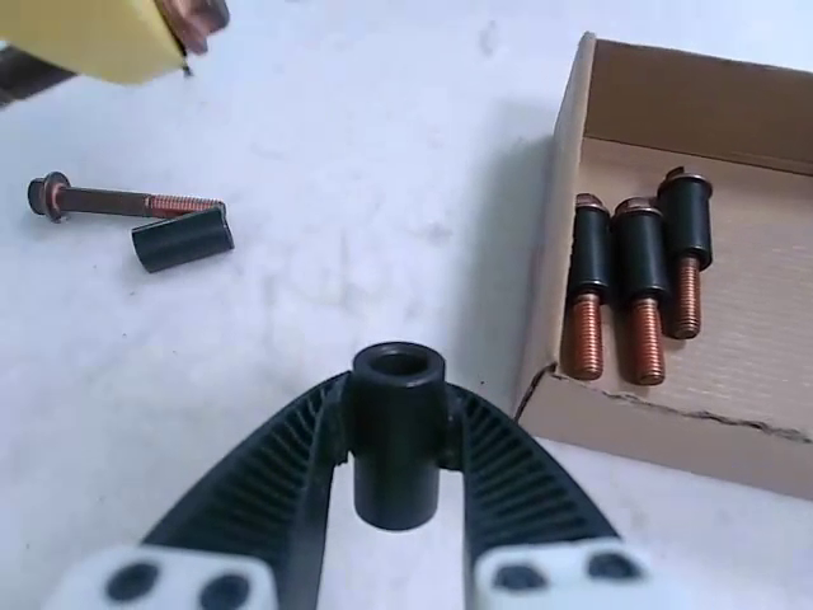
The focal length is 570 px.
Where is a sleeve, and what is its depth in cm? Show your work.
Position in the image: (395, 437)
Endpoints: (398, 342), (398, 530)
Apparent size = 530 - 342 = 188 px
Physical size: about 4.2 cm
Distance = focal length * physical size / apparent size = 570 * 4.2 / 188 = 12.7 cm
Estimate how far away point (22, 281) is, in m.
0.224
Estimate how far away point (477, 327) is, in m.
0.214
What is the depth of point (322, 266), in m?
0.228
